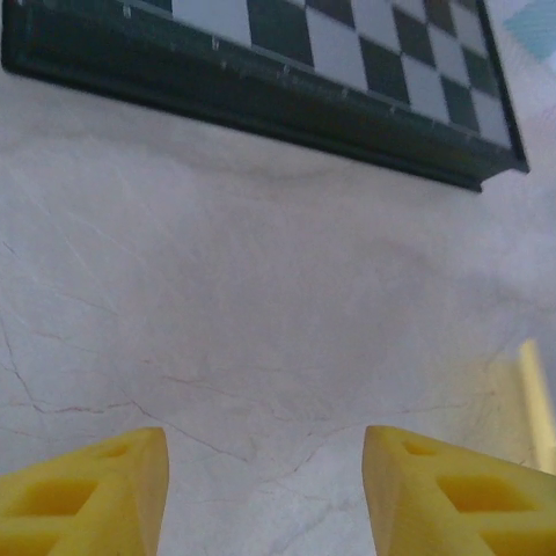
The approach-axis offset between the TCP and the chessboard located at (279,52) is 0.182 meters.
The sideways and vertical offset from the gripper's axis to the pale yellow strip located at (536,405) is 0.217 meters to the right and 0.172 meters down.
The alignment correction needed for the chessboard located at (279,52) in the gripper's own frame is 0.009 meters to the right and 0.075 meters up.
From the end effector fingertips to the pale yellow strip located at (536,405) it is 0.345 meters.
